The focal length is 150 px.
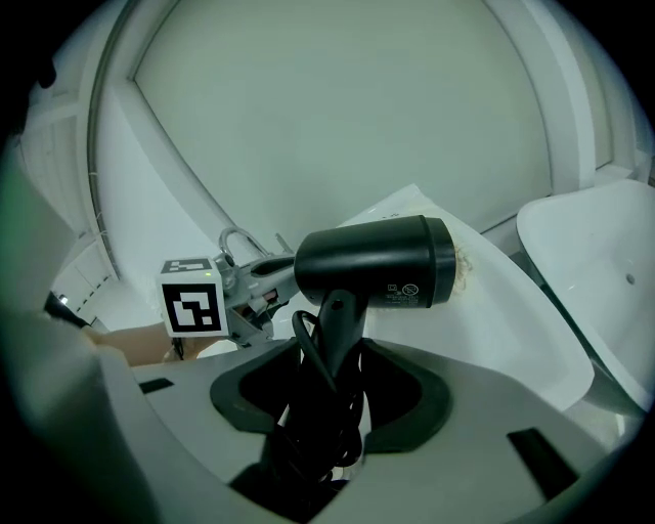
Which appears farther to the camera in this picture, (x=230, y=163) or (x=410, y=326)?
(x=230, y=163)

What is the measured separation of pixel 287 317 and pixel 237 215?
55.2 cm

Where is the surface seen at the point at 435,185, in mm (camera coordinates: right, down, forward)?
(393, -281, 474)

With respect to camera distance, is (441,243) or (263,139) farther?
(263,139)

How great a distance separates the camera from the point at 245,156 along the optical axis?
513 millimetres

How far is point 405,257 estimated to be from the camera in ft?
0.34

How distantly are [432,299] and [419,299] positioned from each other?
0.036ft

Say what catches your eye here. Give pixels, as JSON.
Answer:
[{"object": "black cord", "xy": [353, 446]}]

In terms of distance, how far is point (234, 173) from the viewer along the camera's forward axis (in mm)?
560

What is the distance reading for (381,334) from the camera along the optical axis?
20.7cm

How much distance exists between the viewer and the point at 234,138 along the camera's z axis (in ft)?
1.54

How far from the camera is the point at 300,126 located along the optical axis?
1.421ft

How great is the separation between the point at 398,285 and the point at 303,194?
22.63 inches

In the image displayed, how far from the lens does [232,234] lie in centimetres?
72.2

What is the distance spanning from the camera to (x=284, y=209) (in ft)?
2.08

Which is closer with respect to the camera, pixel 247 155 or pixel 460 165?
pixel 460 165

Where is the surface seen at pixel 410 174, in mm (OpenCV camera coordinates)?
(291, -311, 473)

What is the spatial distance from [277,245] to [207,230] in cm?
34.8
